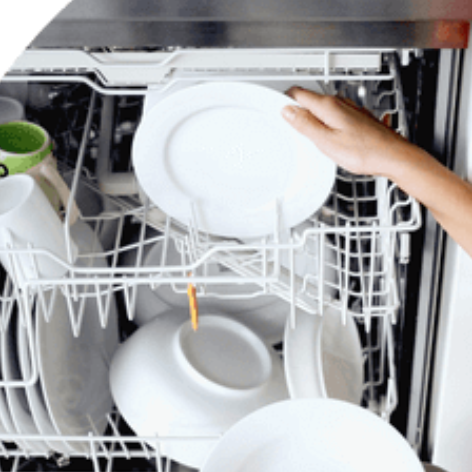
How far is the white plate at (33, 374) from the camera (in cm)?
111.2
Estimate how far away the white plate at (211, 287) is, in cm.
121.6
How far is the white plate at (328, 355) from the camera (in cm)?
112.4
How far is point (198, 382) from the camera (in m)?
1.122
